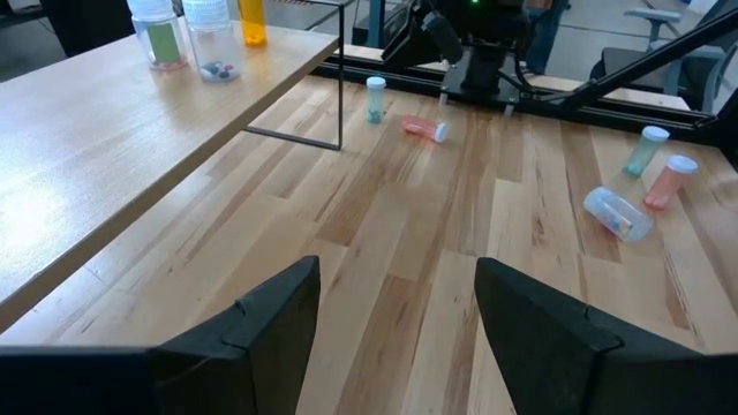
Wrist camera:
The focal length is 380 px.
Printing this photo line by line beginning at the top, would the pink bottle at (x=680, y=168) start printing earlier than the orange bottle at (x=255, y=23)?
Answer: No
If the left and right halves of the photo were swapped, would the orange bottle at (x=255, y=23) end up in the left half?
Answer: No
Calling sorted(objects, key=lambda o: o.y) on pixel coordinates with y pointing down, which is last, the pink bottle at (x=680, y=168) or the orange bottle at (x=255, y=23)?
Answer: The pink bottle
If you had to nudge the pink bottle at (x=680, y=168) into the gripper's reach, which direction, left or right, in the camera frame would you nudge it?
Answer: Left
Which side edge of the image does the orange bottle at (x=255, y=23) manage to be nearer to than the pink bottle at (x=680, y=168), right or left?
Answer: Left
